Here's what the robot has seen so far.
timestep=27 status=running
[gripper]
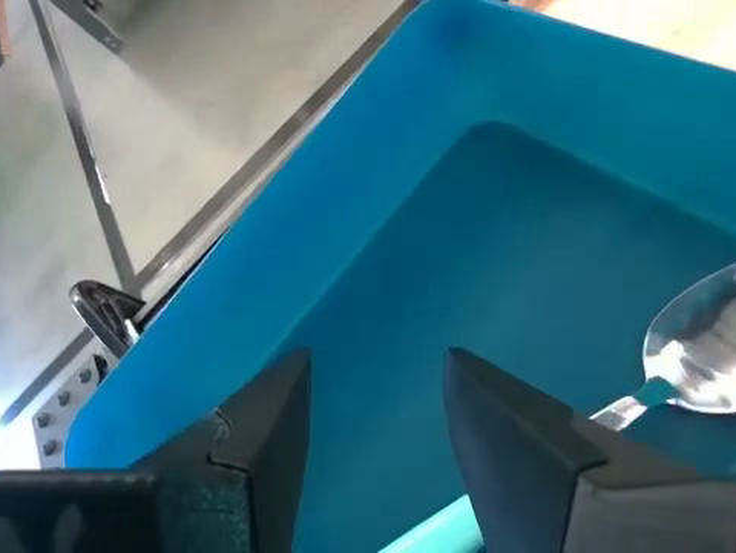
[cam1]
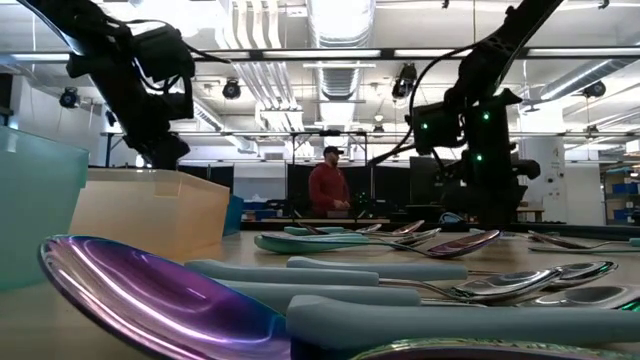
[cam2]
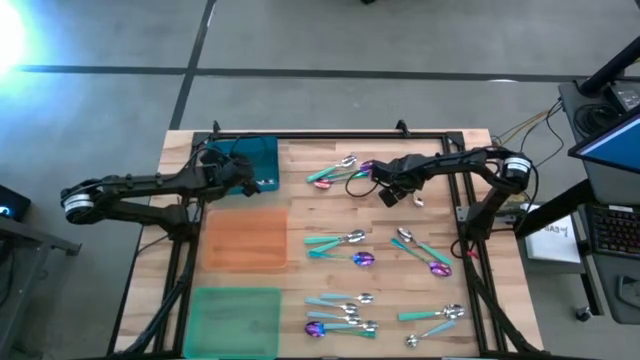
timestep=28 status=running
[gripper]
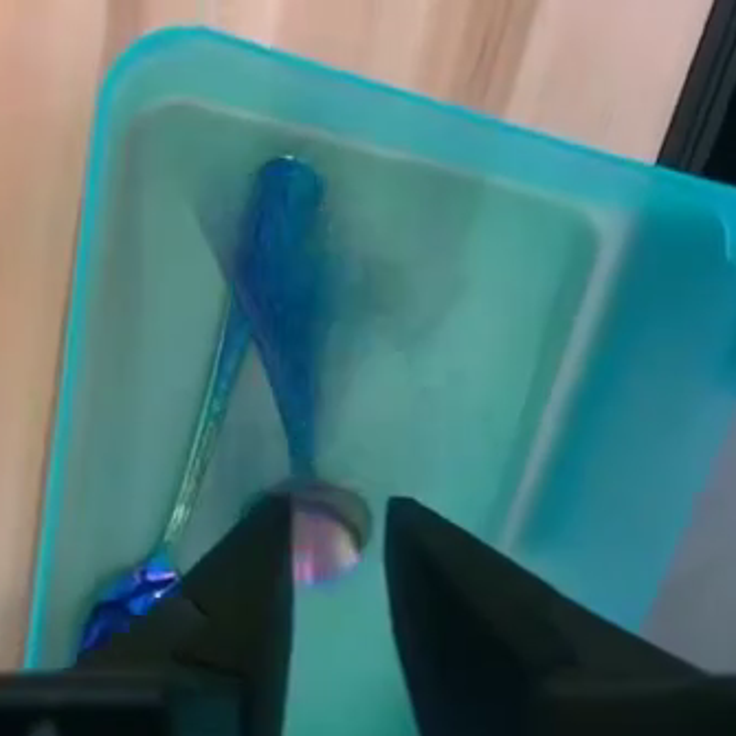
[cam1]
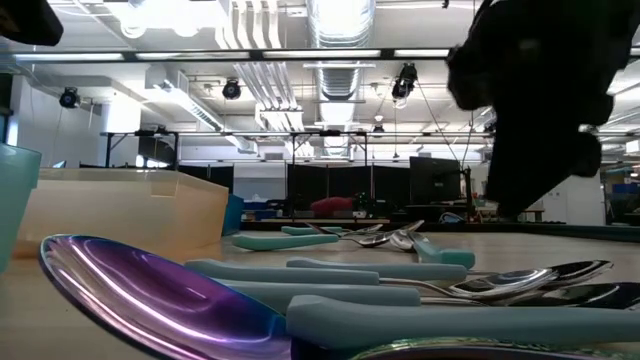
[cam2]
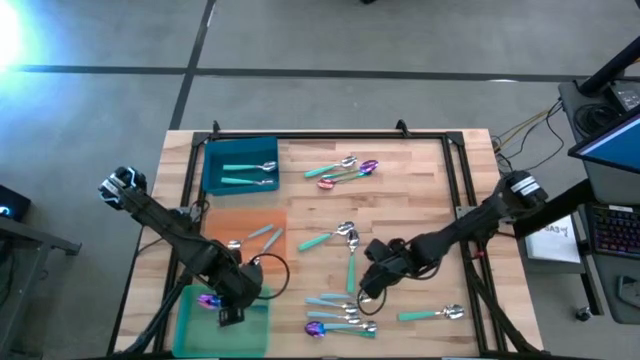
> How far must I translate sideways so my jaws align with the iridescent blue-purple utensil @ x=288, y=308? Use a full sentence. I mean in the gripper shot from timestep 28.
The left/right displacement of the iridescent blue-purple utensil @ x=288, y=308 relative to the tool tip is 0.7 centimetres left.
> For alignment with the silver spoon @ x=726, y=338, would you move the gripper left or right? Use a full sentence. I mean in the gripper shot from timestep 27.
The silver spoon @ x=726, y=338 is positioned to the gripper's right.
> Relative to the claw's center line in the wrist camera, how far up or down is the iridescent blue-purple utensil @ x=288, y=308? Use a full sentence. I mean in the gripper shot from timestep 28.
The gripper's vertical error to the iridescent blue-purple utensil @ x=288, y=308, expressed in its own frame, is 0.6 centimetres up.
